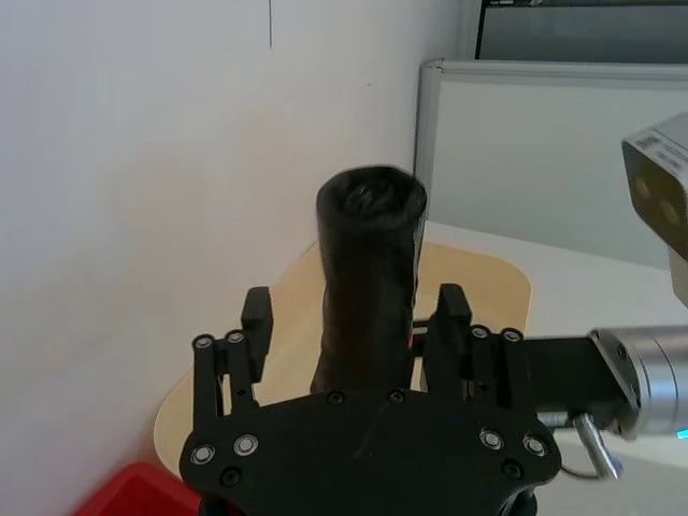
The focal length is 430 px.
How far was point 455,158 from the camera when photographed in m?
0.80

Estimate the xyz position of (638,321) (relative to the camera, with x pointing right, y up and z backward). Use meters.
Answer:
(0.351, -0.071, -0.502)

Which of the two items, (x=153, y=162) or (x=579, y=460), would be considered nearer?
(x=153, y=162)

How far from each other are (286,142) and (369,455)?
0.37 m

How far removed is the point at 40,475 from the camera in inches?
10.13

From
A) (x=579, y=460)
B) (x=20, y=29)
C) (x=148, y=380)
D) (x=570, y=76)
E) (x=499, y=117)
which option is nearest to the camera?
(x=20, y=29)

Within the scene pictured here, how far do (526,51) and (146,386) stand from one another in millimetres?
1022

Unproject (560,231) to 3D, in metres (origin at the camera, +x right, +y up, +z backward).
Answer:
(0.405, 0.059, -0.792)

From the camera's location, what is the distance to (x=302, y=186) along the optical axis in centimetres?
46.6

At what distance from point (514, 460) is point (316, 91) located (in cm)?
42.7

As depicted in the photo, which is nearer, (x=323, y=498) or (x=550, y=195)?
(x=323, y=498)

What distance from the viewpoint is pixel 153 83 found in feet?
0.89

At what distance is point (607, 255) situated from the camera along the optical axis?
0.78 meters

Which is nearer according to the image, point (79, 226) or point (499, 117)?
point (79, 226)

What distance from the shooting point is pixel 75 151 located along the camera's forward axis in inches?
9.28

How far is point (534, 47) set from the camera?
0.94 meters

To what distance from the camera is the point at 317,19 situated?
422 millimetres

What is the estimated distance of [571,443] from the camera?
1.233 ft

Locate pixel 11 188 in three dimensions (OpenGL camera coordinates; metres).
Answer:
(-0.167, 0.037, -0.211)

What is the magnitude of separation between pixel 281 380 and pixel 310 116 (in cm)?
28.0

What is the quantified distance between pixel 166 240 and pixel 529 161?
661 millimetres

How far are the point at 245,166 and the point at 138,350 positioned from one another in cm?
17.5

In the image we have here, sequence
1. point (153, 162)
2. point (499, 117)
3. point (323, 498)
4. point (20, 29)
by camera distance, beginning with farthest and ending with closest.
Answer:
1. point (499, 117)
2. point (153, 162)
3. point (20, 29)
4. point (323, 498)
